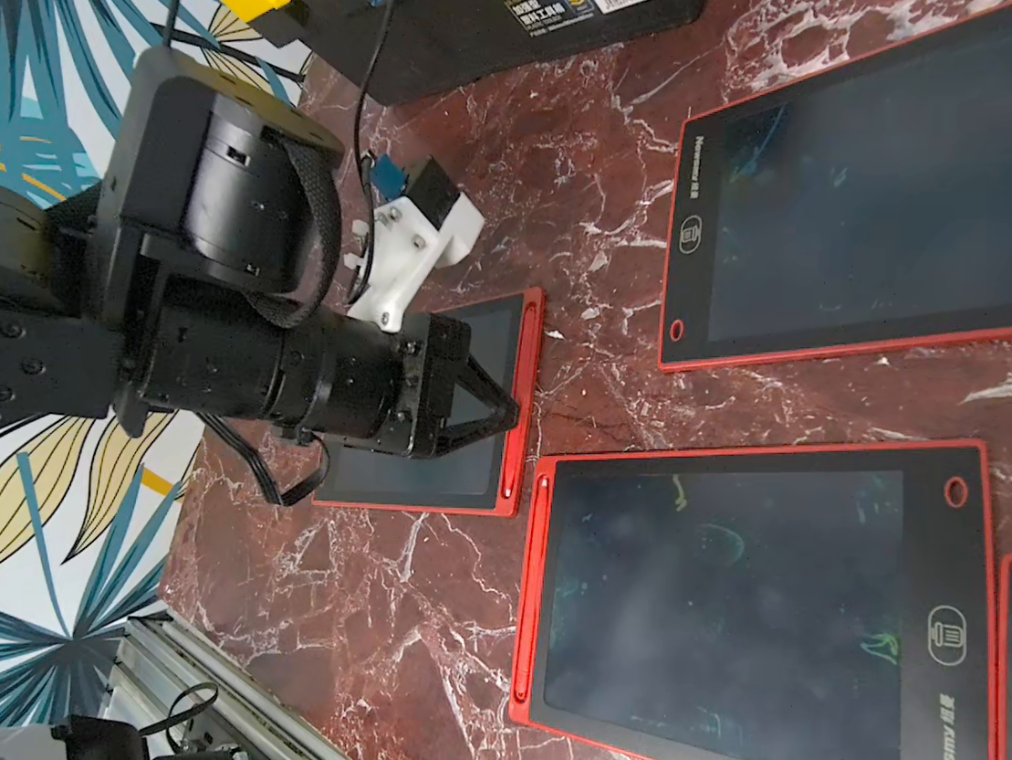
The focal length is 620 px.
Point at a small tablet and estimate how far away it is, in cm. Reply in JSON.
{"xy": [758, 601], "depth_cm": 28.1}
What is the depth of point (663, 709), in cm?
29.9
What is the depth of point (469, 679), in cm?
38.1
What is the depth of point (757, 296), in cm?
31.2
